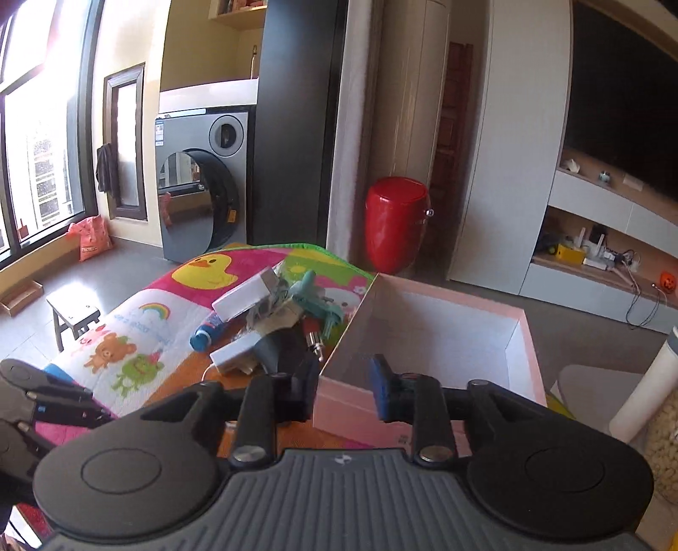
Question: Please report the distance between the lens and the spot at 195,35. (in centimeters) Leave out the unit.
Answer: 125.6

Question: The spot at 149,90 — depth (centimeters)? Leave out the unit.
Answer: 124.4

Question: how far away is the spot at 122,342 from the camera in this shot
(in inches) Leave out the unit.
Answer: 12.5

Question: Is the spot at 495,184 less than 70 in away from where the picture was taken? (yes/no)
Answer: Yes

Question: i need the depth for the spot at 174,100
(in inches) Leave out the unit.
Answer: 48.3

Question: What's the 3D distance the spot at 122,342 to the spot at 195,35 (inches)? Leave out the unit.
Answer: 74.6

